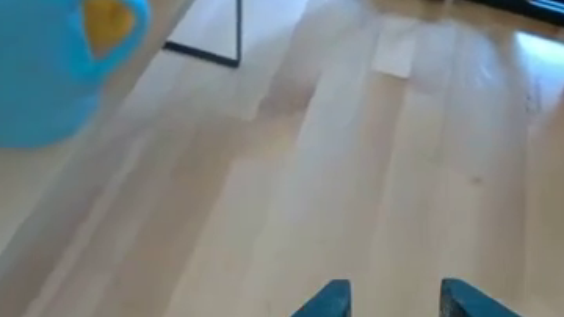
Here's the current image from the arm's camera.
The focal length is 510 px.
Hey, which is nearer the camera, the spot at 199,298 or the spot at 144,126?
the spot at 199,298
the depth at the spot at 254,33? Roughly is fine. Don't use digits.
six hundred eleven millimetres
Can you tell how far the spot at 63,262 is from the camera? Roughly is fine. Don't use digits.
four hundred sixteen millimetres
